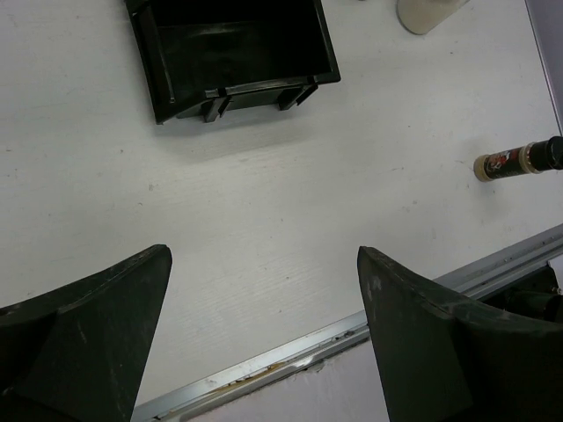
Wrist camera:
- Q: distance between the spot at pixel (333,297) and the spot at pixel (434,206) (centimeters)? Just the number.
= 19.3
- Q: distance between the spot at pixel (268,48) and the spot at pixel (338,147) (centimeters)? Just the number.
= 14.2
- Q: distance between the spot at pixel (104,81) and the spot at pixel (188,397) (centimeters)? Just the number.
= 32.9
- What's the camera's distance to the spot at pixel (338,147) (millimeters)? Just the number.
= 425
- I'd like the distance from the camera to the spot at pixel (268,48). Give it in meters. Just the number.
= 0.400
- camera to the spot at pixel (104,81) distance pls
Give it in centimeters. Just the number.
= 34.1
